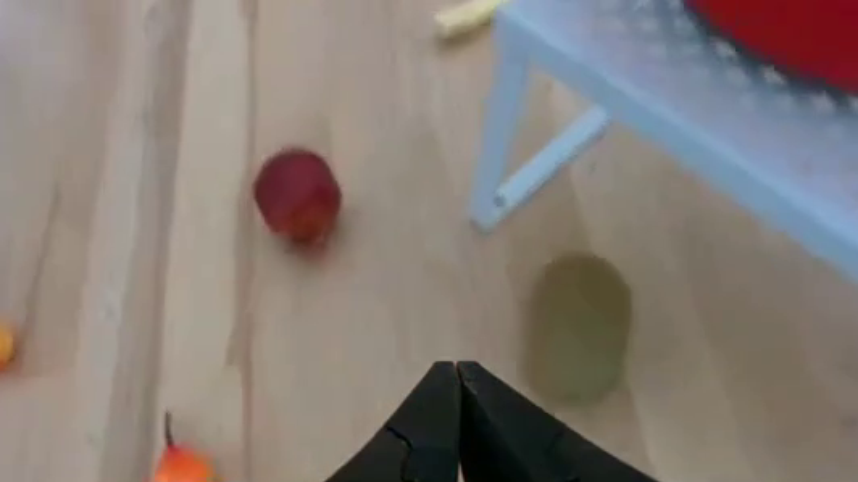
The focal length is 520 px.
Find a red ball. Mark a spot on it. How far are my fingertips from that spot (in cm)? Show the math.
Where the fingertips would meet: pixel (452, 381), depth ≈ 10.9 cm
Red ball: pixel (297, 192), depth ≈ 26.1 cm
Ahead = object depth − fingertip depth = 26.1 − 10.9 = 15.2 cm
Right of the fingertips ≈ -6.3 cm
Down from the fingertips ≈ -6.9 cm
Total distance = √(ahead² + right² + down²) = √(15.2² + (-6.3)² + (-6.9)²) = 17.8 cm
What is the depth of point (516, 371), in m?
0.261
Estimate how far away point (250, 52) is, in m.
0.352
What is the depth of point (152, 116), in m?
0.331
